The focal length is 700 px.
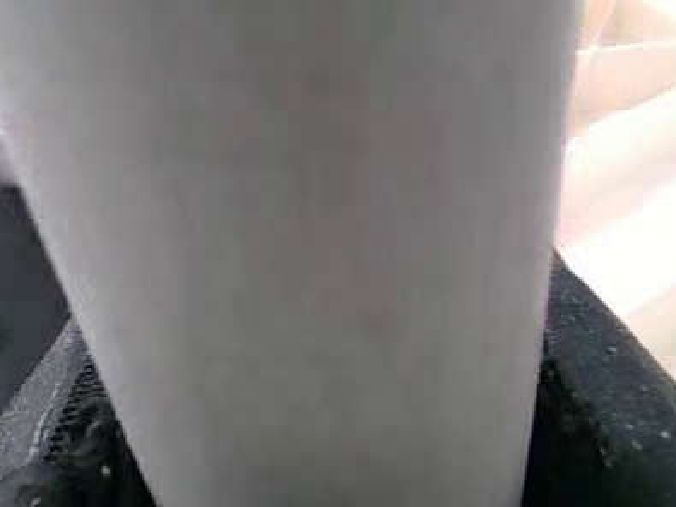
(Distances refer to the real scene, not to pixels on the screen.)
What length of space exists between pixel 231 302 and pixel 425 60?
0.074 feet

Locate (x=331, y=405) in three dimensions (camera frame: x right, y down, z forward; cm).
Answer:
(-0.1, 1.1, 5.4)

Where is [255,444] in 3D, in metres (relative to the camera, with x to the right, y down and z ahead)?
(-0.006, 0.014, 0.054)

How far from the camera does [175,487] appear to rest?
5.8 centimetres

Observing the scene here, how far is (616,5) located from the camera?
1.057ft

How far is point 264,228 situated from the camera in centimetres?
5.0

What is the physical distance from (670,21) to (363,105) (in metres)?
0.32

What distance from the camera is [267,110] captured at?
0.148 ft

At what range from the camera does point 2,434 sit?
2.50 inches

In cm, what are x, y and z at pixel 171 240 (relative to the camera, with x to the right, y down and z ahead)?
(-1.2, -0.1, 5.2)

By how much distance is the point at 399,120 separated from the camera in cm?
4.7

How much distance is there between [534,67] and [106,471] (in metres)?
0.05

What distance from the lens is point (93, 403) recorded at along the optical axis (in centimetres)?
6.4

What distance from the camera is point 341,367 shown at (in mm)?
54

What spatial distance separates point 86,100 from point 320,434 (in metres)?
0.03

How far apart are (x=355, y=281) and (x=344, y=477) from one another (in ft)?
0.05

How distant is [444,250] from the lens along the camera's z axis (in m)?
0.05

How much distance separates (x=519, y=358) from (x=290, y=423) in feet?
0.06
